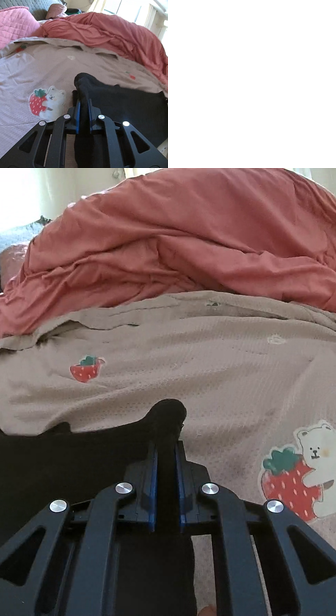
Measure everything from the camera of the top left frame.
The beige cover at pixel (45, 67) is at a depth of 235 millimeters.
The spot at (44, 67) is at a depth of 232 millimeters.
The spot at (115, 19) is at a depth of 379 millimeters.
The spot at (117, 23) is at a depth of 390 millimeters.
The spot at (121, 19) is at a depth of 372 millimeters.
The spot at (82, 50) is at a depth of 409 millimeters.
